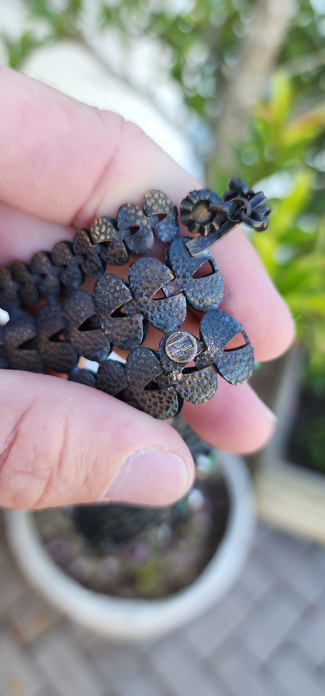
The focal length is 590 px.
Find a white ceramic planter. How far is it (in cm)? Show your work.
Location: (140, 610)
Edge pixels: (42, 593), (249, 546)
Span in the image = √((249 - 42)² + (593 - 546)²) = 212 px
True span ≈ 26.7 cm
Depth = focal length · true span / span in the image = 590 · 26.7 / 212 = 74.3 cm
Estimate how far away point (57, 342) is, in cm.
51.3
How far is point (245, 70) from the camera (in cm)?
82.0
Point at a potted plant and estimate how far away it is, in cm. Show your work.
Location: (142, 558)
Edge pixels: (34, 585), (253, 516)
Span in the image = √((253 - 34)² + (585 - 516)²) = 230 px
True span ≈ 30.4 cm
Depth = focal length · true span / span in the image = 590 · 30.4 / 230 = 78.0 cm
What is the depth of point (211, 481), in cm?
87.9
